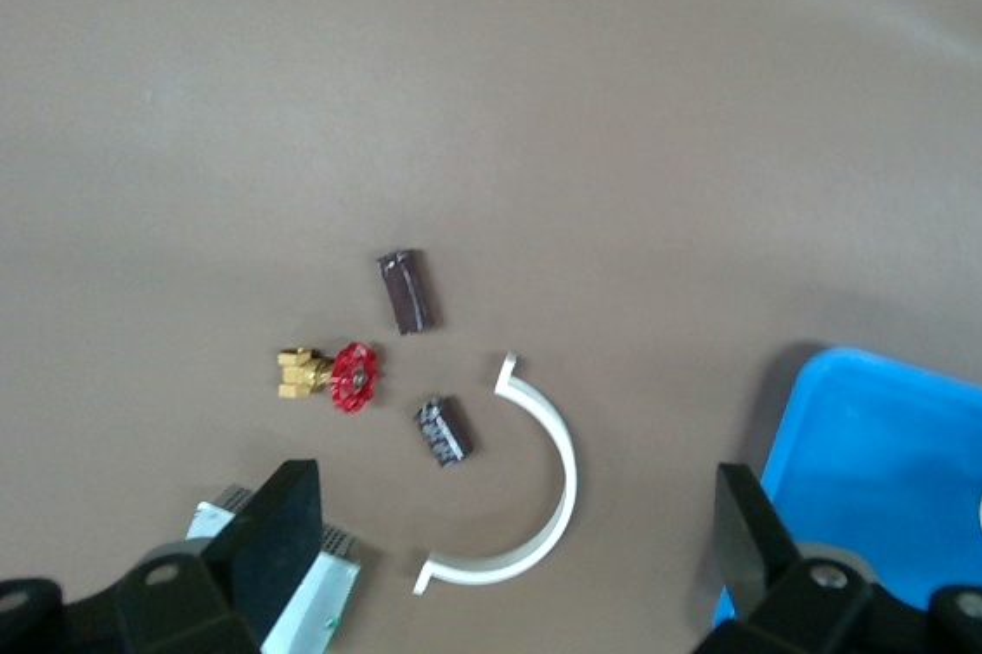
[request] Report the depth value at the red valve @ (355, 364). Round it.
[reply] Roughly 50 centimeters.
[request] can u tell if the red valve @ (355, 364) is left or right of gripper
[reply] It's left for the red valve @ (355, 364).
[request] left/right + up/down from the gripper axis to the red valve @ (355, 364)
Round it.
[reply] The gripper should go 14 centimeters to the left and 5 centimeters down.
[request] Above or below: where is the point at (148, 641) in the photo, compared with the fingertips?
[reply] In the photo, the point at (148, 641) is below the fingertips.
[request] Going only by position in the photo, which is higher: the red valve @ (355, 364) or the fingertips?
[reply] In the photo, the red valve @ (355, 364) appears higher than the fingertips.
